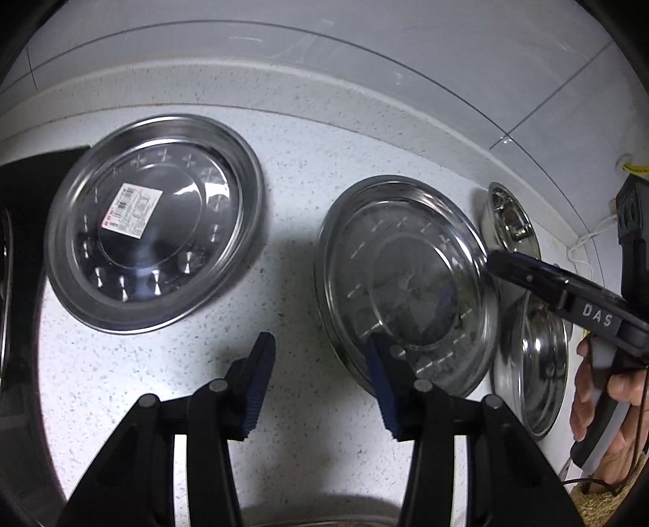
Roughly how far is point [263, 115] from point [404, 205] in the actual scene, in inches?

~6.1 in

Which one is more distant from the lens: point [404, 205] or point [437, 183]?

I'd go with point [437, 183].

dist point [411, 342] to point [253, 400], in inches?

Approximately 5.1 in.

